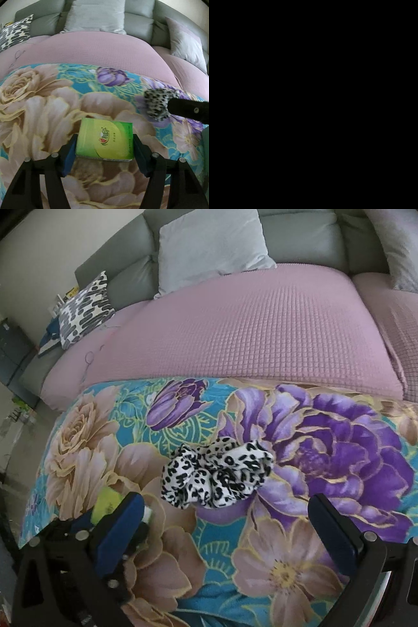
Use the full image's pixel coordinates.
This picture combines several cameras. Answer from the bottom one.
Give your best guess for how wide the leopard-print scrunchie at column 217, row 472 is. I need it in mm.
Answer:
51 mm.
How long is it, the leopard-print scrunchie at column 217, row 472 in mm?
Answer:
75 mm.
I want to know how far the leopard-print scrunchie at column 217, row 472 is from the camera. I need it in mm.
Answer:
137 mm.
